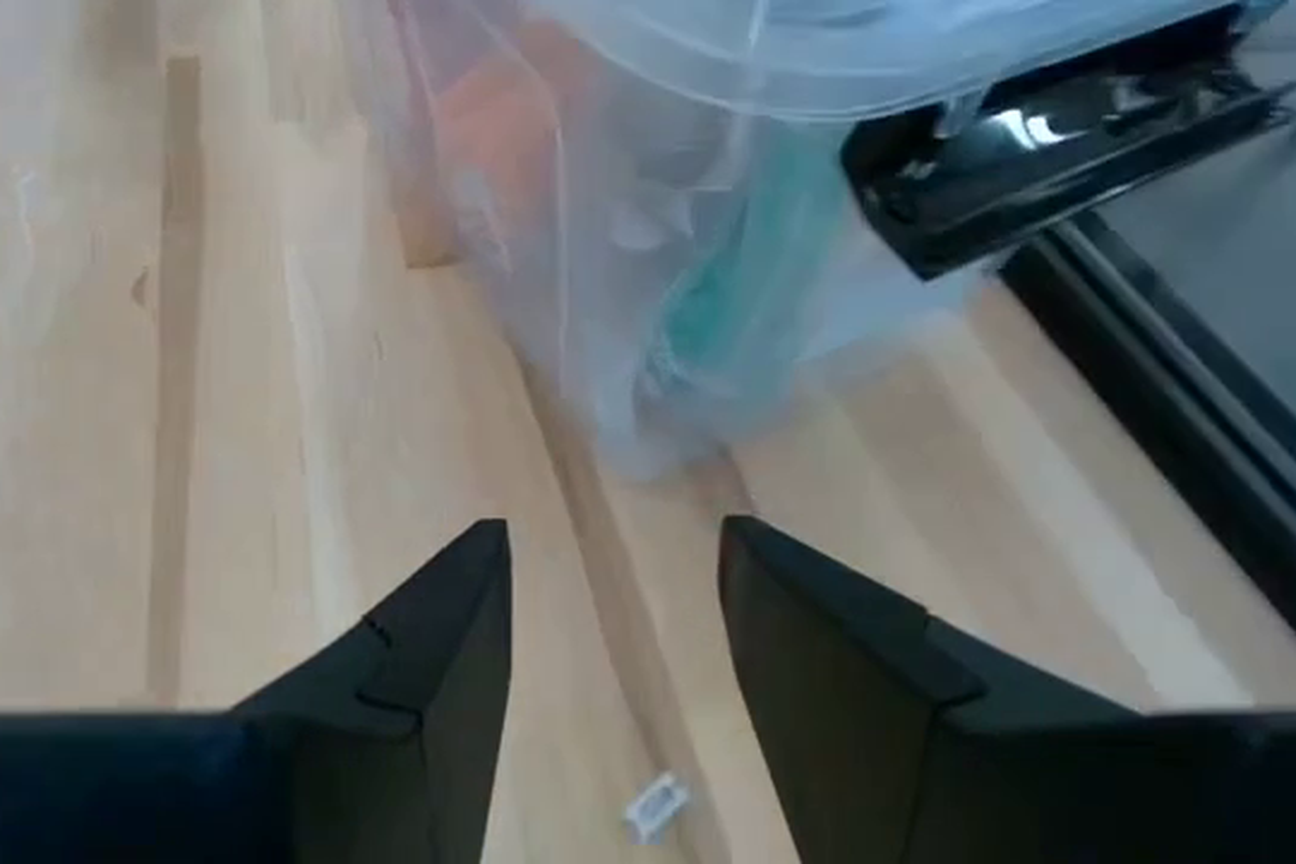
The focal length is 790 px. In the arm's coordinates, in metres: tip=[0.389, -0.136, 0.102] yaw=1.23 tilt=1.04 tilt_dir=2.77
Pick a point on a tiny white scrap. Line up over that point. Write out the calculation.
Tiny white scrap: pixel (661, 802)
Where the gripper would land: (553, 781)
Offset right in the picture ≈ 0.026 m
Offset up in the picture ≈ -0.005 m
Picture right, in the arm's axes = (cos(yaw), sin(yaw)) = (cos(1.23), sin(1.23)) = (0.334, 0.942)
Picture up, in the arm's axes = (-sin(yaw), cos(yaw)) = (-0.942, 0.334)
Move = offset right × picture right + offset up × picture up = 0.026 × (0.334, 0.942) + (-0.005) × (-0.942, 0.334) = (0.013, 0.023) m
New position = tip + move = (0.389, -0.136) + (0.013, 0.023) = (0.402, -0.113) m
Length of the move = √(0.013² + 0.023²) = 0.026 m
Already lined up (within 0.02 m)? 0.026 ≥ 0.02, so no
